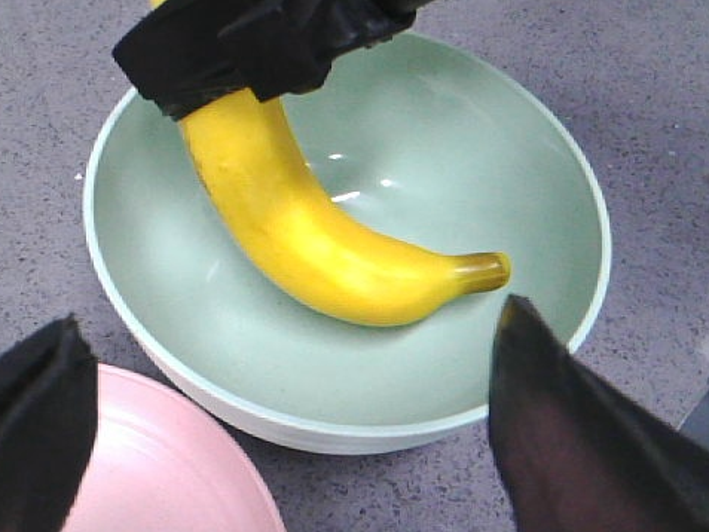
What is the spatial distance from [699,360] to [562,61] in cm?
21.8

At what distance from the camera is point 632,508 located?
8.3 cm

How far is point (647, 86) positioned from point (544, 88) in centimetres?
7.0

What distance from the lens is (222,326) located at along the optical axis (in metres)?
0.320

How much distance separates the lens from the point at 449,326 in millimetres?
326

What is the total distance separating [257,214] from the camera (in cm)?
28.6

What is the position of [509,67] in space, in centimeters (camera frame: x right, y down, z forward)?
(10.1, -13.0, 47.7)

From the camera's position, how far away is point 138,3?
0.464m

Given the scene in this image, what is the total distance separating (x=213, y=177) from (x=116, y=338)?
0.319 ft

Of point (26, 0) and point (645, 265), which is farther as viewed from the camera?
point (26, 0)

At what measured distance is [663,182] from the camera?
0.435 metres

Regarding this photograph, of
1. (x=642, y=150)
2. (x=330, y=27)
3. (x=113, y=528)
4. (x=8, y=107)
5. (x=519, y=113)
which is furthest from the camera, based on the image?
(x=642, y=150)

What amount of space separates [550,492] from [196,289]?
24.1 centimetres

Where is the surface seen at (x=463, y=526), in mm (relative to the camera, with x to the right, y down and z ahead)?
(43, 104, 307)

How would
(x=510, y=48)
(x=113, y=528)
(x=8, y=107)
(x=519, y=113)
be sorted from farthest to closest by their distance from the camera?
(x=510, y=48) → (x=8, y=107) → (x=519, y=113) → (x=113, y=528)

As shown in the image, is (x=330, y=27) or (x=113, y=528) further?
(x=113, y=528)

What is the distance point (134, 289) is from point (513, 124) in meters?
0.176

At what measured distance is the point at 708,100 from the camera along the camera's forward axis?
1.585 ft

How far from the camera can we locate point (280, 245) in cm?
29.1

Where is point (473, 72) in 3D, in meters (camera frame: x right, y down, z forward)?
(0.053, -0.087, 0.326)

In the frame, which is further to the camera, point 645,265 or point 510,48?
point 510,48

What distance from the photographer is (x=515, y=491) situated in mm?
111

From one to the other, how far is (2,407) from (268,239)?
0.678 ft
